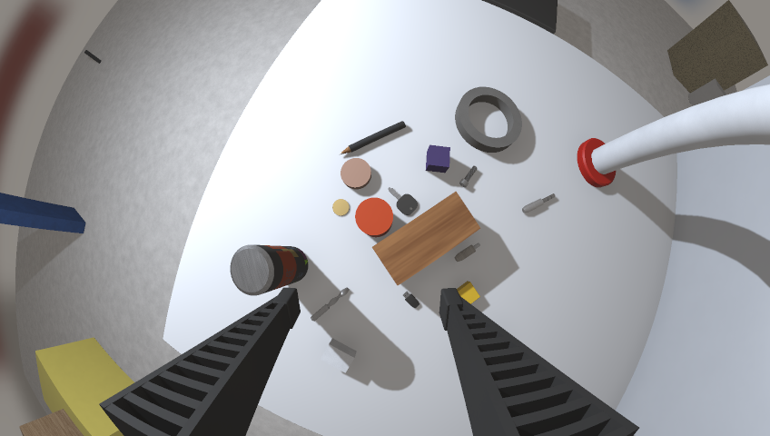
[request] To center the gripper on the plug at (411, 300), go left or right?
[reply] Right
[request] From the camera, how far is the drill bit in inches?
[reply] 14.7 inches
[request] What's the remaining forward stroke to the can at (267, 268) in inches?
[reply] 4.8 inches
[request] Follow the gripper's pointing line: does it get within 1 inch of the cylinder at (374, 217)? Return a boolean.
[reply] True
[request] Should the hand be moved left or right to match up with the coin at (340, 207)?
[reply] Left
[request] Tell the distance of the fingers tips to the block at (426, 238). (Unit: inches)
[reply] 8.5 inches
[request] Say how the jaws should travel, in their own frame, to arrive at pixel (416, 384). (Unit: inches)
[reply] Right 2.1 inches, then down 10.4 inches, then forward 7.2 inches
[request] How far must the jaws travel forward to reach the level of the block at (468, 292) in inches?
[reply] 8.6 inches
